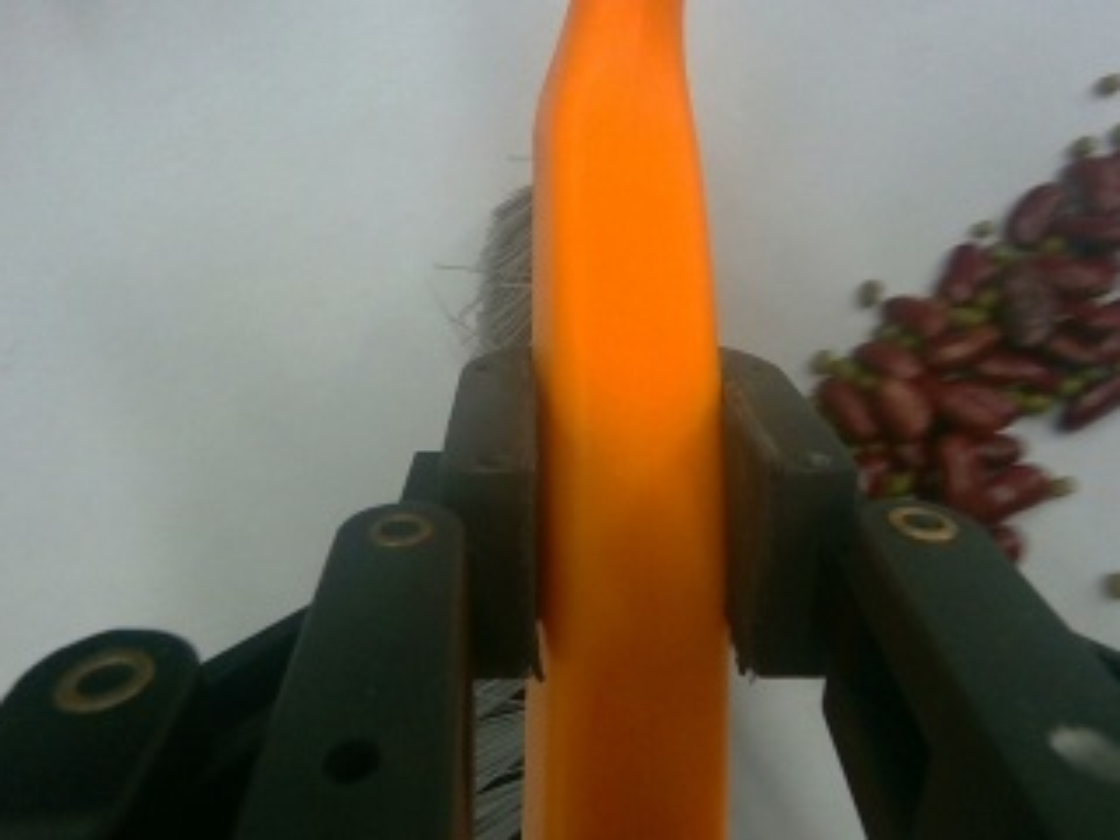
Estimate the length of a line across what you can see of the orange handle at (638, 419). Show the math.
Actual size ≈ 2.1 cm
Endpoints: (540, 419), (719, 419)
Apparent size = 719 - 540 = 179 px
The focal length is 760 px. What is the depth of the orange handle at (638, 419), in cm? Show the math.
Depth = focal length · actual size / apparent size = 760 · 2.1 / 179 = 8.9 cm
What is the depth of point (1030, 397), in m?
0.143
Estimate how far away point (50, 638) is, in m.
0.157
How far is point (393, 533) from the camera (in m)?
0.074
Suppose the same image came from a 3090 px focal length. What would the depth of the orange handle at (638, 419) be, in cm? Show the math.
Depth = focal length · actual size / apparent size = 3090 · 2.1 / 179 = 36.3 cm
